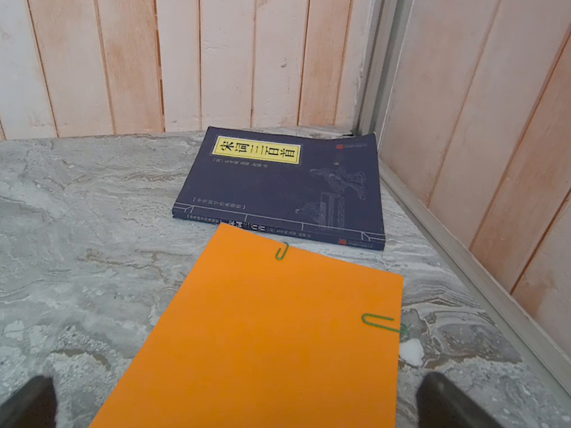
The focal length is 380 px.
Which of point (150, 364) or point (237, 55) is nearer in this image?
point (150, 364)

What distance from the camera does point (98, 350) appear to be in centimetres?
23.0

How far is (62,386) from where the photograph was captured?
0.690 feet

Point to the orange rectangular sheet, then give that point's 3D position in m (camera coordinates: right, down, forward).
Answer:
(246, 375), at (-0.025, 0.088, 0.229)

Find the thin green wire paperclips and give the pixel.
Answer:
(378, 321)

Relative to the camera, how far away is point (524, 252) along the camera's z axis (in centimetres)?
33.1

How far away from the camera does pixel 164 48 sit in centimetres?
42.1

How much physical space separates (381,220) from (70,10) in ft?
1.270

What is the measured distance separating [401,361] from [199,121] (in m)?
0.356

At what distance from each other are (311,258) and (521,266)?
6.75 inches

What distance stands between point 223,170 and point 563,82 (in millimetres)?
280

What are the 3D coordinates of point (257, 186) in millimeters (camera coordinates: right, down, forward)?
(-30, -26, 364)

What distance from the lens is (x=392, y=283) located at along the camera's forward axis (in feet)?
0.973

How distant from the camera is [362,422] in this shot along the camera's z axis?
217 millimetres

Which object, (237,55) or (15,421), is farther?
(237,55)

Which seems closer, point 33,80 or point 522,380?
point 522,380

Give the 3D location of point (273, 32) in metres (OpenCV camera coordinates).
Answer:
(-0.016, -0.208, 0.443)

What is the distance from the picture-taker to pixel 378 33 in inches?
17.77

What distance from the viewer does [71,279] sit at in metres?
0.270
